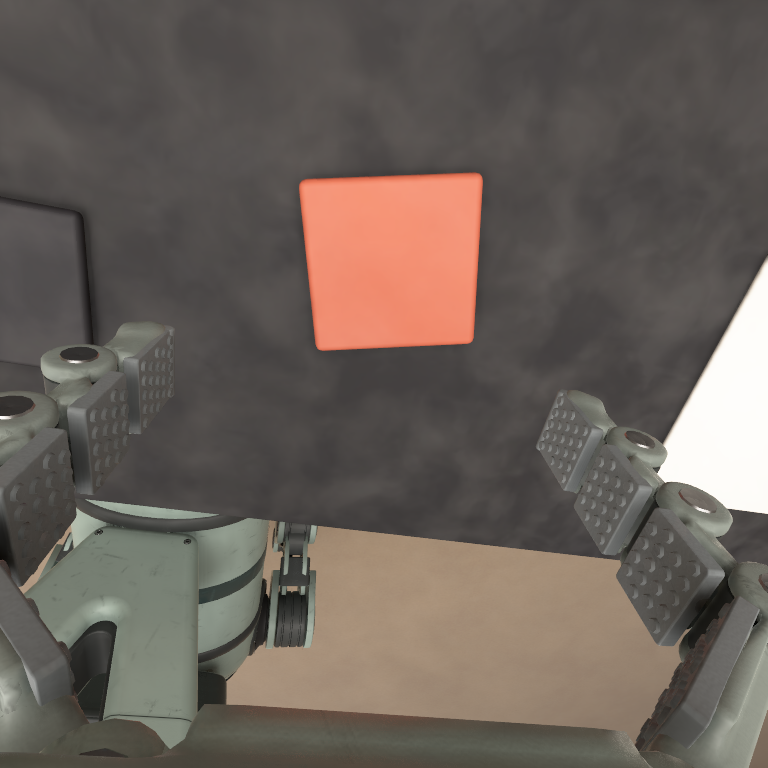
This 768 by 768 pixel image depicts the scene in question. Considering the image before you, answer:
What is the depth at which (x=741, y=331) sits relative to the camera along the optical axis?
281 millimetres

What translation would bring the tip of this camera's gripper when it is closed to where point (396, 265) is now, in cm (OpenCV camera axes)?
(1.1, -6.3, 10.0)

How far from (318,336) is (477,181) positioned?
0.114m

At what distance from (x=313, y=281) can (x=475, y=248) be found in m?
0.086

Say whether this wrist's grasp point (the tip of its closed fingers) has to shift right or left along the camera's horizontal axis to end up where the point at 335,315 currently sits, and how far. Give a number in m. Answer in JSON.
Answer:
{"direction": "left", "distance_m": 0.022}

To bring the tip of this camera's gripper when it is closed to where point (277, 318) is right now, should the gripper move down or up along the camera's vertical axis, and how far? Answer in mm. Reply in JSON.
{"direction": "up", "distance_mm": 38}

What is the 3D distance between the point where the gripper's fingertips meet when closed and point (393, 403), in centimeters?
14.8

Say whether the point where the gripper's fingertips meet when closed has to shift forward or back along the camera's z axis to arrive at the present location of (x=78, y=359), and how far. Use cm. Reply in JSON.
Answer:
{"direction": "back", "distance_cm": 4.2}

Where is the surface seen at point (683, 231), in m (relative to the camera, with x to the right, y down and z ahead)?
(0.159, -0.081, 0.256)

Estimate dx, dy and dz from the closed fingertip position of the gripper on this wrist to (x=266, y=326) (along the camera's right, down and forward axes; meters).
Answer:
(-0.062, -0.034, 0.121)

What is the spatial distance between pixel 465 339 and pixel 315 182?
4.47 inches

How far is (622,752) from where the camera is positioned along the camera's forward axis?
47 millimetres

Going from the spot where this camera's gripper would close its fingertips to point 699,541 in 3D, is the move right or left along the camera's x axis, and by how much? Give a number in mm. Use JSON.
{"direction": "right", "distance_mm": 69}

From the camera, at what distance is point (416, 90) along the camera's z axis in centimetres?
22.1

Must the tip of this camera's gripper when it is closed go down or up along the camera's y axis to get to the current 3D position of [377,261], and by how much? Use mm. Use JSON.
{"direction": "up", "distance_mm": 65}

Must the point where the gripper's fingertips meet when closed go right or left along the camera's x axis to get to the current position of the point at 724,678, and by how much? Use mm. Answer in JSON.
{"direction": "right", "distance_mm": 53}

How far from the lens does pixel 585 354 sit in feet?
0.943

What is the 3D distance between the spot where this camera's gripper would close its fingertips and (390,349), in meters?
0.133

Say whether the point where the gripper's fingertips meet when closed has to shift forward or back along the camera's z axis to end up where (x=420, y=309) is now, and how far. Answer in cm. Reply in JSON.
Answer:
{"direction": "forward", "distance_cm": 11.2}

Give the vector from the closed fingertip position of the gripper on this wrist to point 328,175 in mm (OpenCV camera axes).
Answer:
(-23, -104, 86)
